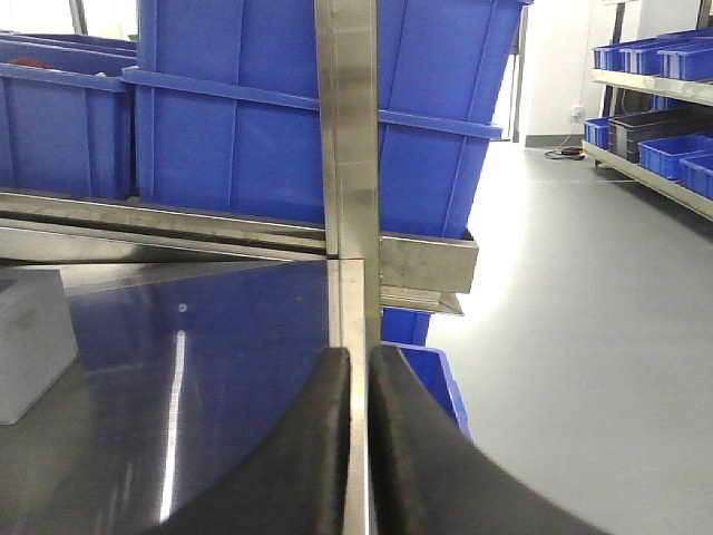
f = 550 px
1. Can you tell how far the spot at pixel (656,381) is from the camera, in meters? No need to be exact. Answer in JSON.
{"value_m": 1.73}
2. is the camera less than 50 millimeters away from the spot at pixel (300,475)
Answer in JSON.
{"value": false}
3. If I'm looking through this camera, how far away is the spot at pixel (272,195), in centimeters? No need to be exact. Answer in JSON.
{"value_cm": 74}
